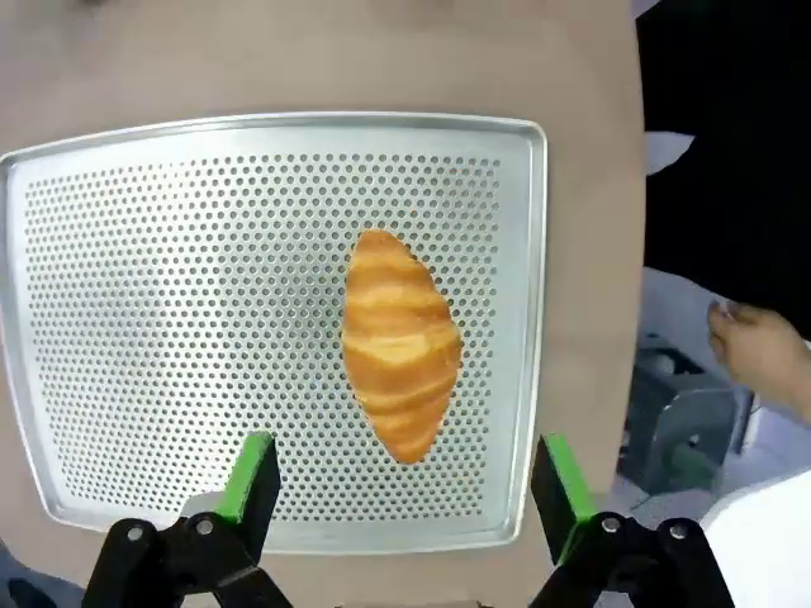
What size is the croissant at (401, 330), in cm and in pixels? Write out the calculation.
Actual size ≈ 13.2 cm
Edges: (394, 458), (407, 244)
Size in pixels = √((407 - 394)² + (458 - 244)²) = 214 px
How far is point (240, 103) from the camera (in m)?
0.261
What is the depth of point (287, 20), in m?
0.253
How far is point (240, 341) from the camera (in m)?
0.286
